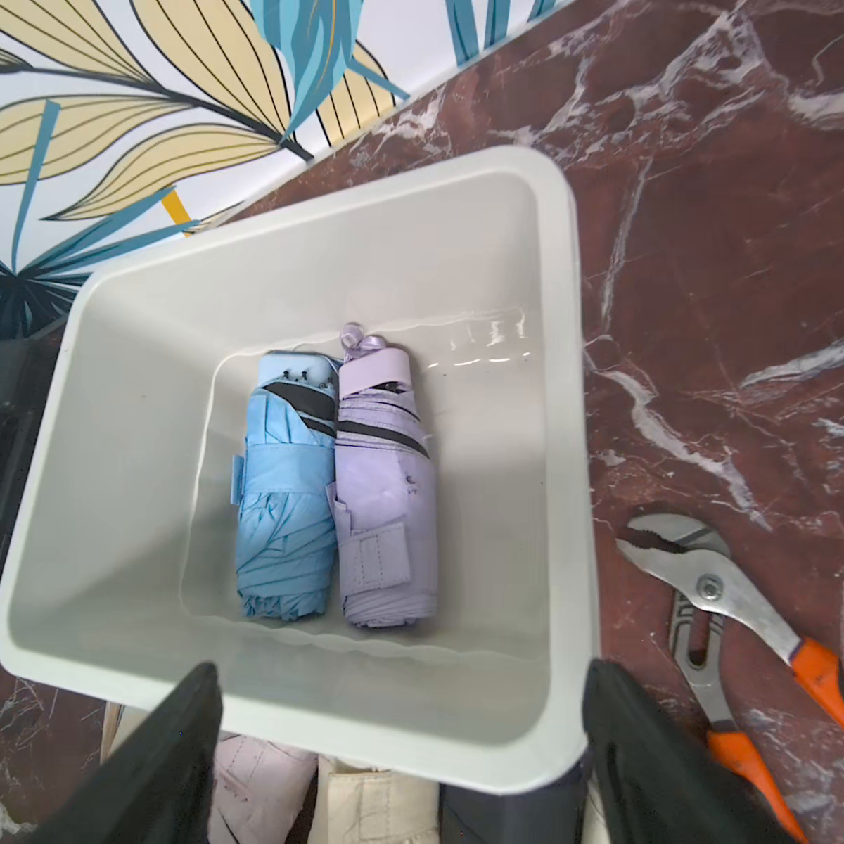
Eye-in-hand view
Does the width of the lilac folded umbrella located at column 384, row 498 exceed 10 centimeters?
Nope.
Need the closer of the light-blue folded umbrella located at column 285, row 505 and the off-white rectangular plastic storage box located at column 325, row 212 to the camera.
off-white rectangular plastic storage box
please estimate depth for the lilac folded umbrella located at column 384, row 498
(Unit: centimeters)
28.3
